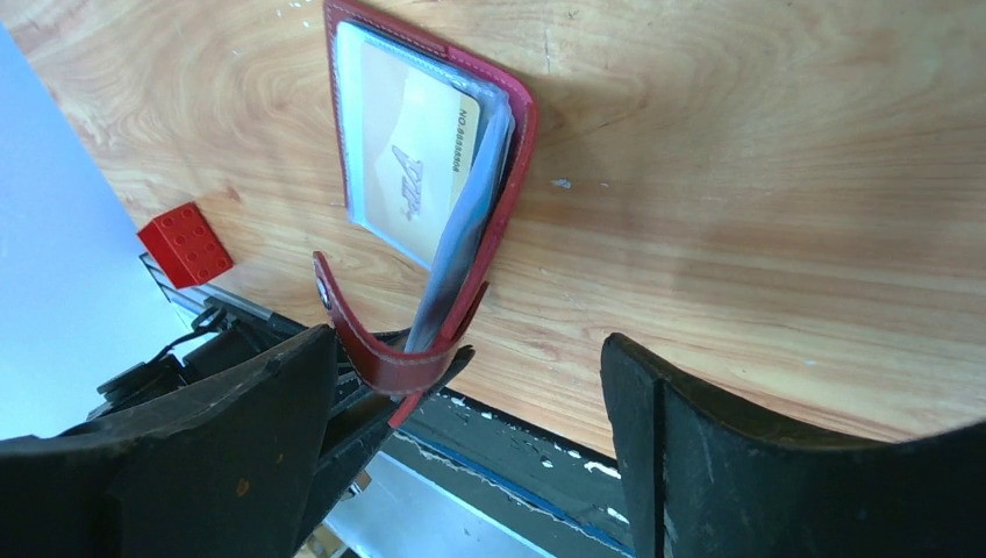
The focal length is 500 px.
If the robot picked up the card holder at pixel column 399, row 372, which way would it have to carry it in the image to reach the red ribbed block at pixel column 179, row 238, down or up?
Up.

The card holder at pixel column 399, row 372 stays put; to reach it, must the red ribbed block at pixel column 179, row 238 move farther from the camera or closer to it?
Closer.

Give the horizontal direction the red ribbed block at pixel column 179, row 238 has to move in to be centred in the image.
Right.

